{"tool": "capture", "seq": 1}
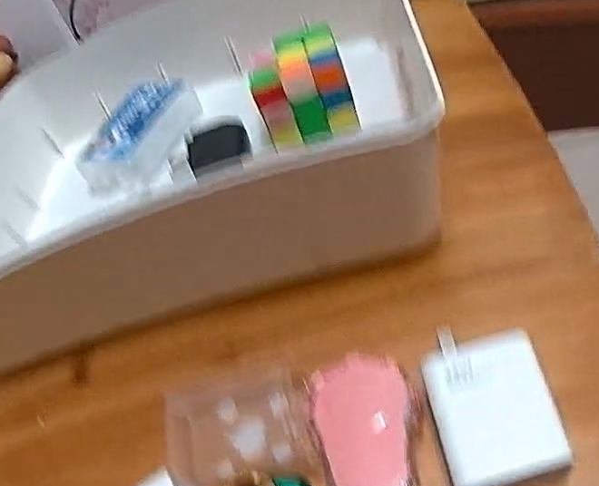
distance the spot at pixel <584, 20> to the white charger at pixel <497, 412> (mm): 1015
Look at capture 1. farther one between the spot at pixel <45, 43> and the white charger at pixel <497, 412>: spot at pixel <45, 43>
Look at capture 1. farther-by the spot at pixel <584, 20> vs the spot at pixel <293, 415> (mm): 699
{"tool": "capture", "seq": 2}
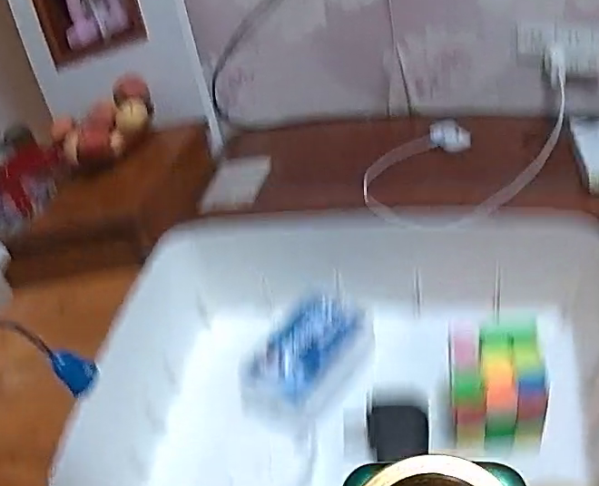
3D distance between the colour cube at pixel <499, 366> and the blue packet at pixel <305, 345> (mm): 128
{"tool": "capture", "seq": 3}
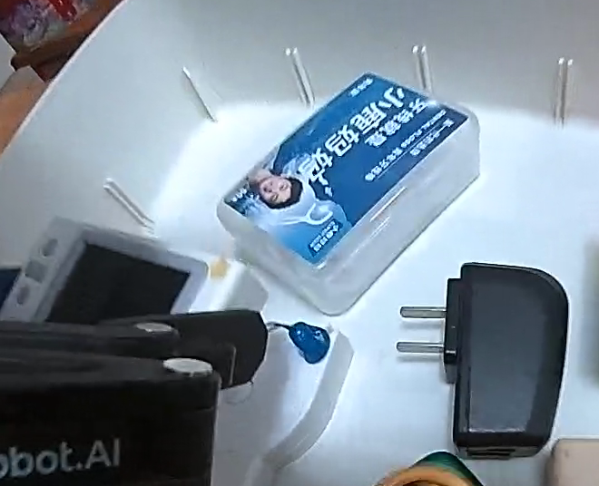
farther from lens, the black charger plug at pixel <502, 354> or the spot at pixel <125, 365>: black charger plug at pixel <502, 354>
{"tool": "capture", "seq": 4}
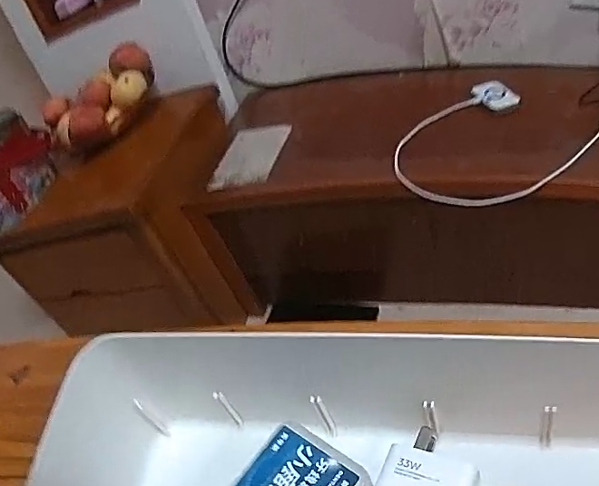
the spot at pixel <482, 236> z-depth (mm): 922
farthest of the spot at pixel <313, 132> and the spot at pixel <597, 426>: spot at pixel <313, 132>
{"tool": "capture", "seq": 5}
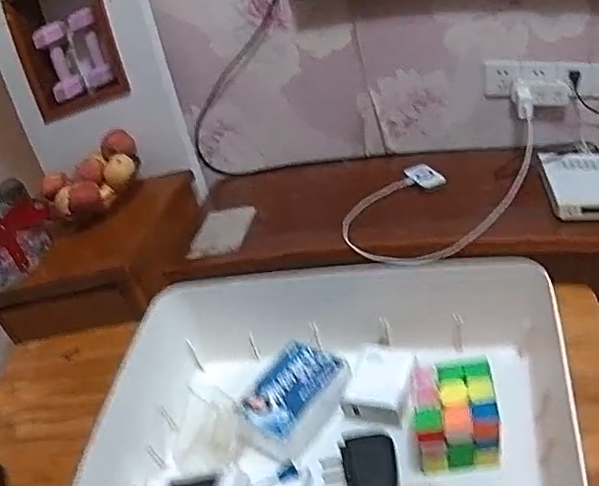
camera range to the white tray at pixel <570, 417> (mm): 268
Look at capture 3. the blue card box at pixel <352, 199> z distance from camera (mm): 183
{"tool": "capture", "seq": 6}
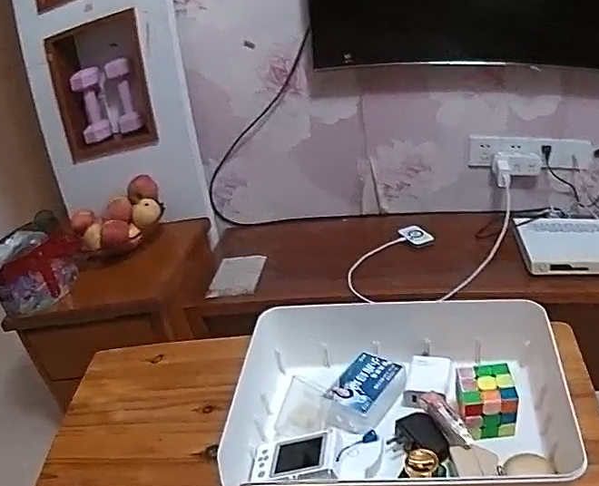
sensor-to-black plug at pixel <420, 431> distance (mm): 496
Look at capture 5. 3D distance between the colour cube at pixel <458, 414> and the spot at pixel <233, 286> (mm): 203
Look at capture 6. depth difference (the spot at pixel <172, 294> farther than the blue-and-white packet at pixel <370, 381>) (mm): 711
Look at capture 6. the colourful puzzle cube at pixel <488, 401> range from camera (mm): 478
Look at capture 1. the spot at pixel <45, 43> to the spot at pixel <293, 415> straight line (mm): 1317
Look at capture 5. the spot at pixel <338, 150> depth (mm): 1407
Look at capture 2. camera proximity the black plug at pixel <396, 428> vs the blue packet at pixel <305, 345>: black plug
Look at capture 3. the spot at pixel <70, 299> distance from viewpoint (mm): 150
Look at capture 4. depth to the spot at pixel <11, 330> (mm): 1640
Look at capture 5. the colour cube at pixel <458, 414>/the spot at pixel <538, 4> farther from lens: spot at pixel <538, 4>
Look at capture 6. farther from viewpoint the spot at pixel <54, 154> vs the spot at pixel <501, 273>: spot at pixel <54, 154>
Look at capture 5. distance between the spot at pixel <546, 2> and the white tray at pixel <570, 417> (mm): 1093
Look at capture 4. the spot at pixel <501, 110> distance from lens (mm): 946
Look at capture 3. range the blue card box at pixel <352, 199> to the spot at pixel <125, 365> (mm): 115
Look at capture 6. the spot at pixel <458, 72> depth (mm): 1346
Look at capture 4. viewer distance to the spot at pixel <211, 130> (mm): 1135
